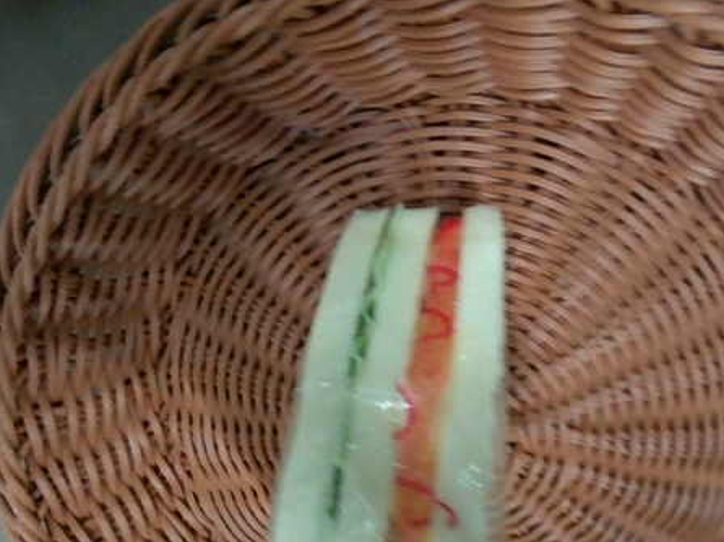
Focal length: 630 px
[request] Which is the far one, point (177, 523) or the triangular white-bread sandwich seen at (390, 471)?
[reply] Point (177, 523)
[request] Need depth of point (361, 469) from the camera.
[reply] 6 inches
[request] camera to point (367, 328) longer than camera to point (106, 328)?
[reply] Nope
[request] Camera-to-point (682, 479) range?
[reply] 8 inches
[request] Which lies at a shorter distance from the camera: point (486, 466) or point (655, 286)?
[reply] Point (486, 466)
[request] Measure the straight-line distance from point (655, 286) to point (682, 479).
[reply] 3 inches
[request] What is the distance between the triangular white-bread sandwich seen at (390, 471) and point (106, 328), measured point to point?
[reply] 5 inches
